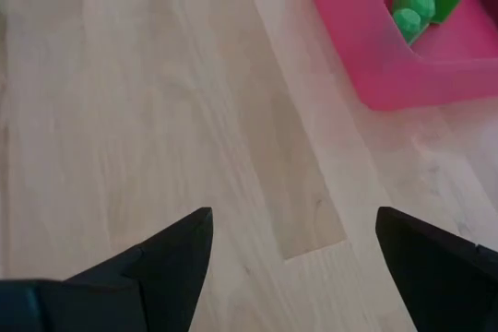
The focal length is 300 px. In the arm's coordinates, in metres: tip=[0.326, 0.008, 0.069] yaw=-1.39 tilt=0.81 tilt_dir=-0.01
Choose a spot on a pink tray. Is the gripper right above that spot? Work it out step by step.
Pink tray: at (460, 65)
Where the gripper would land: (258, 252)
Gap right in the picture ≈ 0.120 m
Gap up in the picture ≈ 0.112 m
Picture right, in the arm's axes = (cos(yaw), sin(yaw)) = (cos(-1.39), sin(-1.39)) = (0.180, -0.984)
Picture up, in the arm's axes = (-sin(yaw), cos(yaw)) = (0.984, 0.180)
Move = gap right * picture right + gap up * picture up = 0.120 * (0.180, -0.984) + 0.112 * (0.984, 0.180) = (0.132, -0.098) m
Goal = tip + move = (0.326, 0.008) + (0.132, -0.098) = (0.458, -0.090) m
Distance to move = sqrt(0.132^2 + (-0.098)^2) = 0.164 m
Lined up (within 0.02 m)? 0.164 >= 0.02, so no
